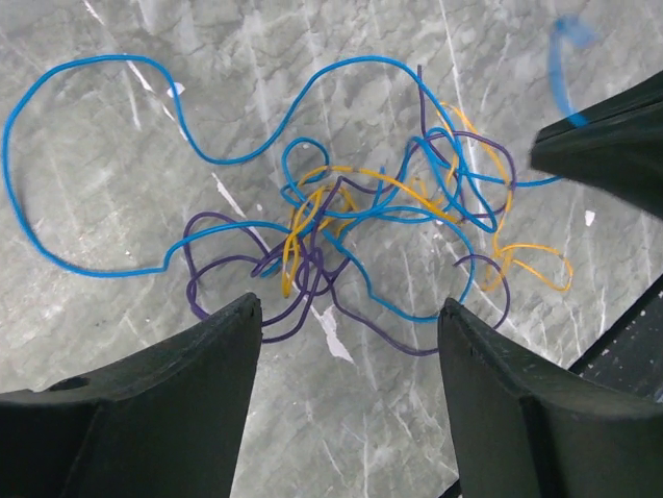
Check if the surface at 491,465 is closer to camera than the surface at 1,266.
yes

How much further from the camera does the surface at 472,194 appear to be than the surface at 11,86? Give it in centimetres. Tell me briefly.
Close to 6.1 cm.

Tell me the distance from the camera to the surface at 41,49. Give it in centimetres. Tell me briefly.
18.4 cm, roughly.

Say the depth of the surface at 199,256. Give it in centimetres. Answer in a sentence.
The camera is 20.7 cm from the surface at 199,256.

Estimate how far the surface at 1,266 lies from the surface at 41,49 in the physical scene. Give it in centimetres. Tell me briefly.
Looks like 8.6 cm.

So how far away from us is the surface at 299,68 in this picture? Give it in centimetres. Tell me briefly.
Maybe 21.2 cm.

